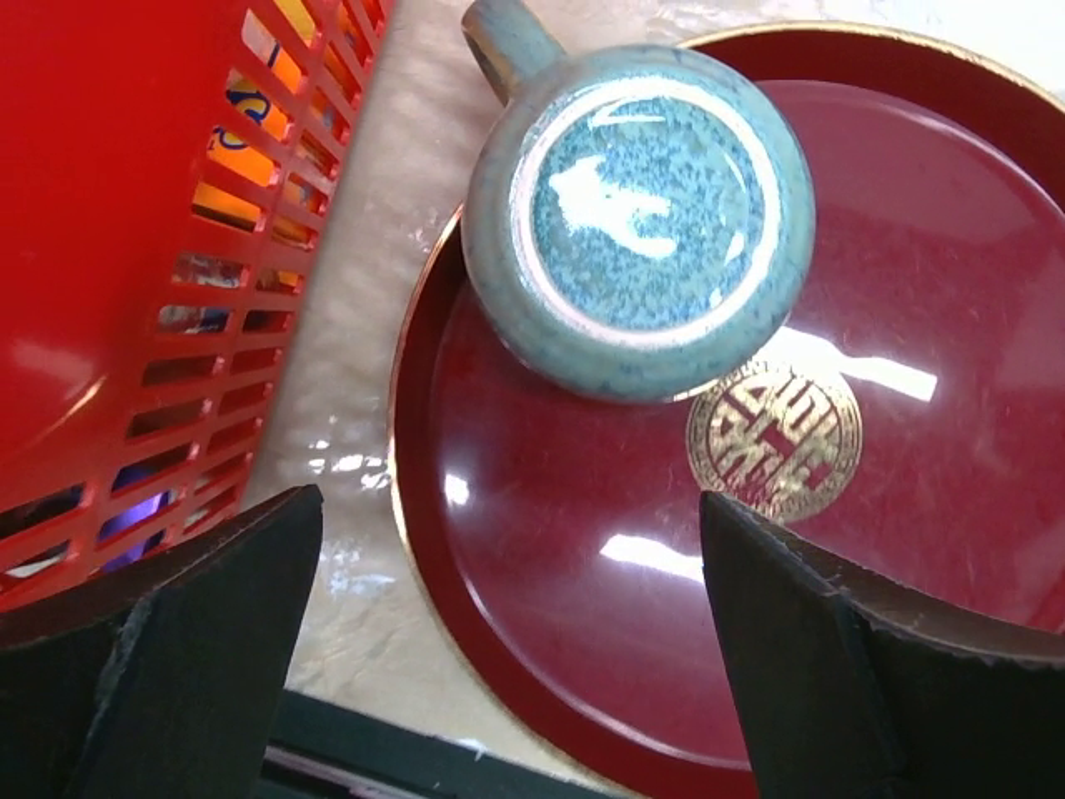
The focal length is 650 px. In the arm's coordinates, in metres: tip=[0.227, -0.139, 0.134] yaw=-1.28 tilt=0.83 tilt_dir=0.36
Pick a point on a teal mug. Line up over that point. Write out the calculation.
Teal mug: pixel (638, 217)
Spot straight below the gripper: (539, 459)
Gap right in the image ≈ 0.032 m
Gap up in the image ≈ 0.075 m
Image right, in the arm's axes = (cos(yaw), sin(yaw)) = (cos(-1.28), sin(-1.28)) = (0.287, -0.958)
Image up, in the arm's axes = (-sin(yaw), cos(yaw)) = (0.958, 0.287)
Move = gap right · image right + gap up · image up = 0.032 · (0.287, -0.958) + 0.075 · (0.958, 0.287) = (0.081, -0.009) m
Goal = tip + move = (0.227, -0.139) + (0.081, -0.009) = (0.308, -0.148) m
Length of the move = √(0.081² + (-0.009)²) = 0.081 m
Already lined up (within 0.02 m)? 0.081 ≥ 0.02, so no
